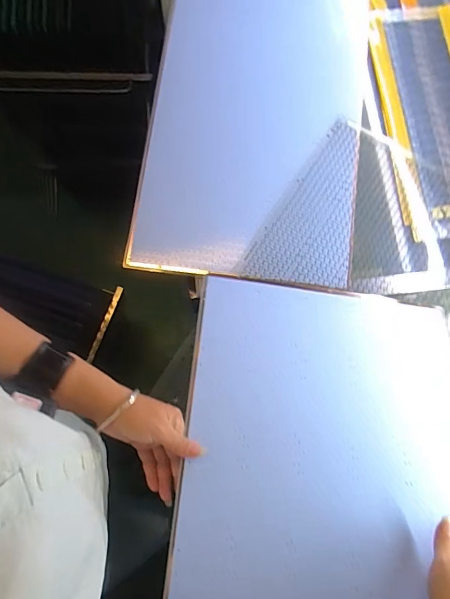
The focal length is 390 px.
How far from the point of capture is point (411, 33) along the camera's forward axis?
30.78 inches

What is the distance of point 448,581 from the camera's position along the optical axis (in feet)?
1.121

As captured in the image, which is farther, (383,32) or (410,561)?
(383,32)

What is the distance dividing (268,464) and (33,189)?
1480 mm

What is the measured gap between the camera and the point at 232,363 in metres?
0.496

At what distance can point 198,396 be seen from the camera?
471 mm

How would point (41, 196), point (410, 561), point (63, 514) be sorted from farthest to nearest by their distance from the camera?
point (41, 196) → point (410, 561) → point (63, 514)

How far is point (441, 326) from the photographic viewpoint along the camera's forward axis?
59.1 centimetres

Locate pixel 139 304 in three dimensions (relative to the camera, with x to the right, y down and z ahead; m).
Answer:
(-0.317, 0.027, 1.480)

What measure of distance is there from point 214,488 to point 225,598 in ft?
0.379

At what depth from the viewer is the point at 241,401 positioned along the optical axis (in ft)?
1.557

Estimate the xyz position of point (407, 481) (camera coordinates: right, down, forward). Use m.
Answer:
(0.223, 0.223, 0.450)

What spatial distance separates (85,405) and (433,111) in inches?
28.94

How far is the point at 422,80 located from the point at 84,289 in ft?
2.846

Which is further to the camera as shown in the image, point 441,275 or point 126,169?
point 126,169

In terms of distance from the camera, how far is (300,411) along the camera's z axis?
474mm

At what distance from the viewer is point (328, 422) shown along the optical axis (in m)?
0.469

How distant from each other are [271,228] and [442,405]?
368 millimetres

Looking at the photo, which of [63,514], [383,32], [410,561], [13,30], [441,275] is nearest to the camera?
[63,514]

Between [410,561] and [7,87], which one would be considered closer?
[410,561]

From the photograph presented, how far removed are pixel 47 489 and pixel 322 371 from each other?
0.351m

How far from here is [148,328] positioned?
4.859 ft

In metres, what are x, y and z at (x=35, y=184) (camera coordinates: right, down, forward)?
(-0.704, -0.415, 1.556)
